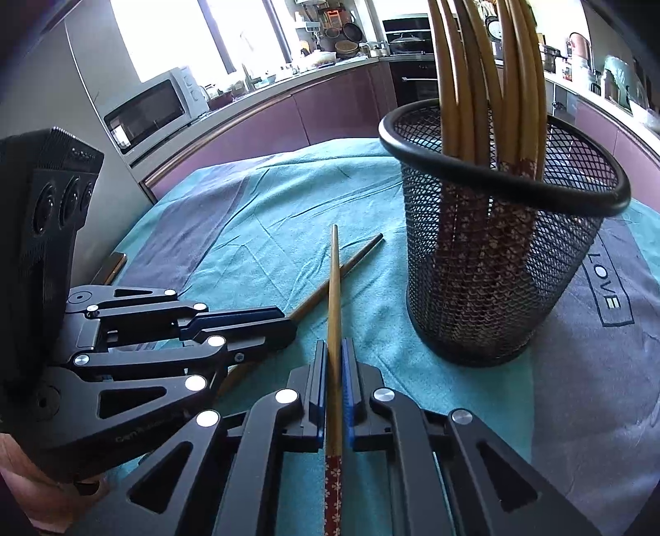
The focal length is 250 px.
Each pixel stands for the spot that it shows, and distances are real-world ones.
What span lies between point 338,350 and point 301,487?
69mm

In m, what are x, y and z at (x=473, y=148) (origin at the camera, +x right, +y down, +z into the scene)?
(0.056, -0.055, 0.079)

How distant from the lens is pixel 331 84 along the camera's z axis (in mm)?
1030

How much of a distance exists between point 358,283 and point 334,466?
0.332 feet

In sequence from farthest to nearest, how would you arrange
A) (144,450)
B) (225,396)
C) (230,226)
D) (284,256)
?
(230,226)
(284,256)
(225,396)
(144,450)

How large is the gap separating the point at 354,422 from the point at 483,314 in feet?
0.191

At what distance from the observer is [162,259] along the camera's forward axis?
0.784 feet

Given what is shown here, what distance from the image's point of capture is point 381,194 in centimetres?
20.0

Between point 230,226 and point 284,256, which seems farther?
point 230,226

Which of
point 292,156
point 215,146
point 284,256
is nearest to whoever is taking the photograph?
point 284,256

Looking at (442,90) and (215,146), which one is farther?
(215,146)

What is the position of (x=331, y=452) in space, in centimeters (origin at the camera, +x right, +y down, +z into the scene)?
(0.0, 6.5, 8.4)

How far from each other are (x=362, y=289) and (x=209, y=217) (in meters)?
0.206

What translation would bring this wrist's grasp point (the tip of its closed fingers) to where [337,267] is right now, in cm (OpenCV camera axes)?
(0.2, -4.7, 1.9)

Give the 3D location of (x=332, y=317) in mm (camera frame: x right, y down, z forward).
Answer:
(1, 16, 127)

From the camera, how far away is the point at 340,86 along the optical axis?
110.5 cm

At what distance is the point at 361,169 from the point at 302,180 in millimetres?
58

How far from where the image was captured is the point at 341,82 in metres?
1.107

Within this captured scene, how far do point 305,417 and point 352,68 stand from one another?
1817 millimetres

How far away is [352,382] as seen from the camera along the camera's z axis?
3.39 inches

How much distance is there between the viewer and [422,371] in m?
0.109

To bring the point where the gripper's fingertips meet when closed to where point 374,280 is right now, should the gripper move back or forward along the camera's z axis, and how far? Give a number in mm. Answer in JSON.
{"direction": "forward", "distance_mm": 20}

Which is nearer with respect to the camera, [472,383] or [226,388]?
[472,383]

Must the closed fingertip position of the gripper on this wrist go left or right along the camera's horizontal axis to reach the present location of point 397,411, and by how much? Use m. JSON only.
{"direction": "right", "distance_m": 0.019}

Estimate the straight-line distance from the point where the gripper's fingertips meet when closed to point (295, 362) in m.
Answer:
0.020

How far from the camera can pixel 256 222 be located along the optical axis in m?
0.224

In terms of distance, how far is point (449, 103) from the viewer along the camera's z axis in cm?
7.5
